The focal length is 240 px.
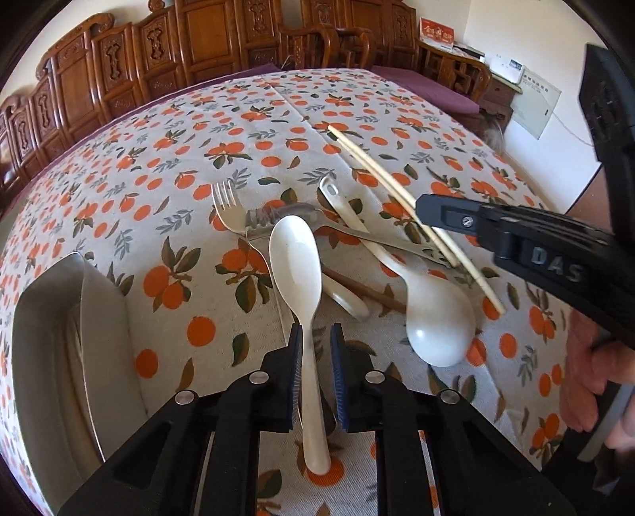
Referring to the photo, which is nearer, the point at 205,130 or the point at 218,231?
the point at 218,231

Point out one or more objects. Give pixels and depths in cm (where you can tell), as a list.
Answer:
- white plastic spoon (295, 253): 15.2 cm
- white fork (226, 203): 19.6 cm
- metal tray (48, 357)
- brown chopstick (365, 290): 16.4 cm

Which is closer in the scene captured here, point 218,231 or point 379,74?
point 218,231

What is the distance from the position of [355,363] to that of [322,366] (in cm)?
5.7

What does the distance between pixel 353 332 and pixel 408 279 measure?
0.166 ft

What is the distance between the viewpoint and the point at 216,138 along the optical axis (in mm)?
265

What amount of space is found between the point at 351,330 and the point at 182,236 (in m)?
0.153

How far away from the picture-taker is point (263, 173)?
8.77 inches

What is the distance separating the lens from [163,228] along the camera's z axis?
18.6cm

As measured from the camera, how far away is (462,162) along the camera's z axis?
0.263 m

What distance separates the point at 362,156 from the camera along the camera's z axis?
241mm

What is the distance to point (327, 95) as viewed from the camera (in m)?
0.353

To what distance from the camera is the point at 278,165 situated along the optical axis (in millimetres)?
231

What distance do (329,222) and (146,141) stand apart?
0.341 metres

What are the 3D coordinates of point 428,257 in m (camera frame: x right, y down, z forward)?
(0.087, -0.010, 0.177)

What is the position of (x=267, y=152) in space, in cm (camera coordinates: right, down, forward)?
(-5.5, -13.0, 24.4)

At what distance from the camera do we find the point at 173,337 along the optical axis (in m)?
0.140

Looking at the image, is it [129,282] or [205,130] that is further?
[205,130]
